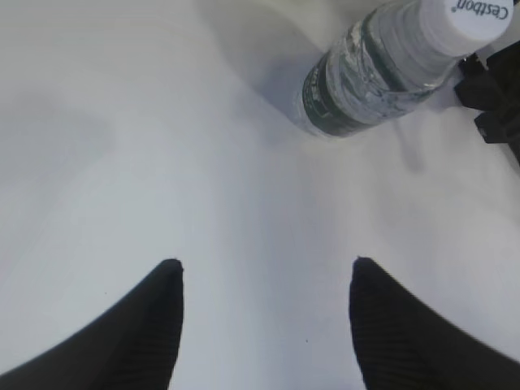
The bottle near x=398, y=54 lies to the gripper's right.
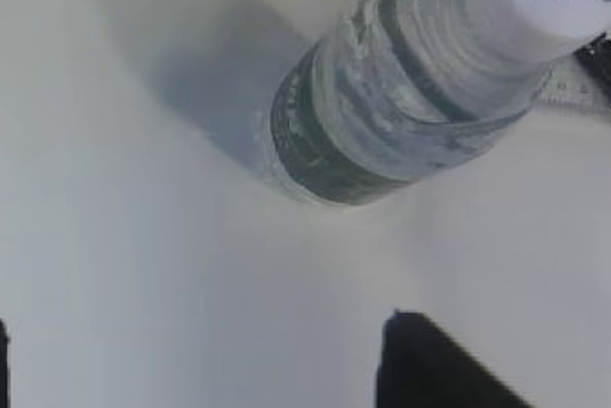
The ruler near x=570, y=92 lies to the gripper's right.
